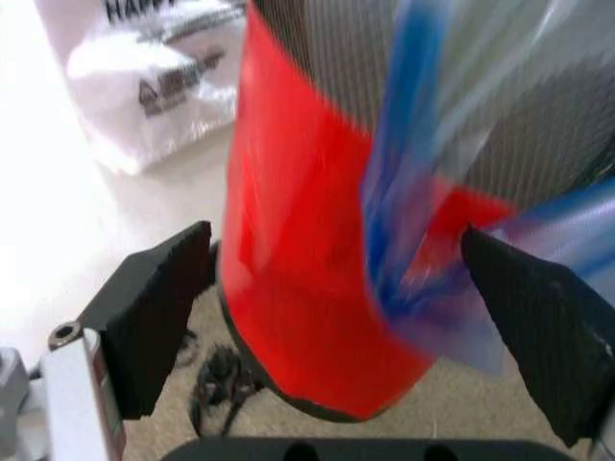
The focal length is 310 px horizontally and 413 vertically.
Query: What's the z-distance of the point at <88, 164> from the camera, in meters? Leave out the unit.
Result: 0.343
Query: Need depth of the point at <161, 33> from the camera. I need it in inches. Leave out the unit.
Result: 12.9
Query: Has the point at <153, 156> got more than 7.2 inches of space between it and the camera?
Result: Yes.
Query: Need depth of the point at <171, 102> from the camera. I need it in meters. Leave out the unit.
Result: 0.344
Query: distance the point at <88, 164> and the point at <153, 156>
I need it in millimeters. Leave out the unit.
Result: 69
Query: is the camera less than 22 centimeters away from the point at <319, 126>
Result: Yes.
